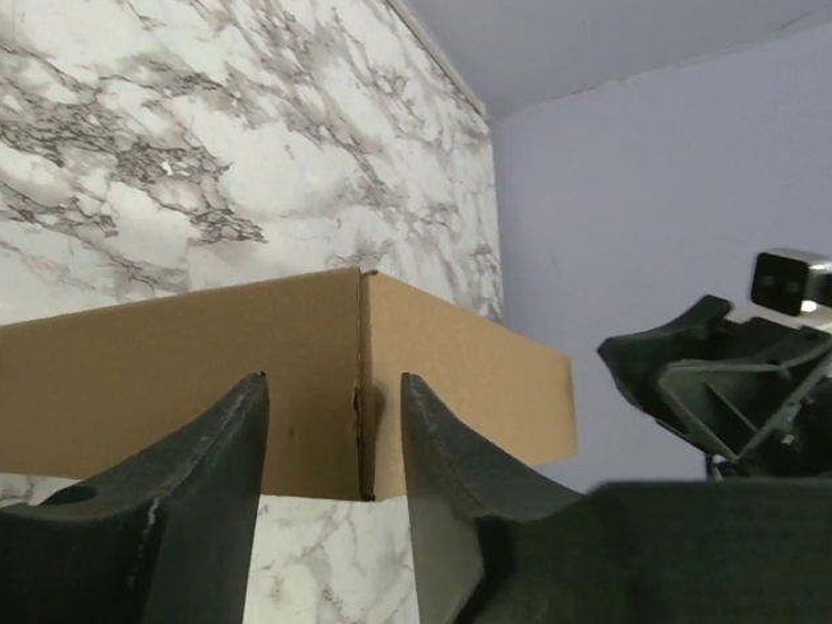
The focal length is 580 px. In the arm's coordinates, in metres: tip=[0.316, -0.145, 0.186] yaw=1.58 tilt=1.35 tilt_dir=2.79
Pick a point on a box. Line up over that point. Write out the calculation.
Box: at (110, 372)
Where the gripper would land: (310, 387)
Gap right in the picture ≈ -0.001 m
Gap up in the picture ≈ 0.012 m
Picture right, in the arm's axes = (cos(yaw), sin(yaw)) = (cos(1.58), sin(1.58)) = (-0.009, 1.000)
Picture up, in the arm's axes = (-sin(yaw), cos(yaw)) = (-1.000, -0.009)
Move = gap right × picture right + gap up × picture up = -0.001 × (-0.009, 1.000) + 0.012 × (-1.000, -0.009) = (-0.012, -0.001) m
Goal = tip + move = (0.316, -0.145) + (-0.012, -0.001) = (0.304, -0.146) m
Distance to move = √((-0.012)² + (-0.001)²) = 0.012 m
Lined up to begin with (within 0.02 m)? 0.012 < 0.02, so yes
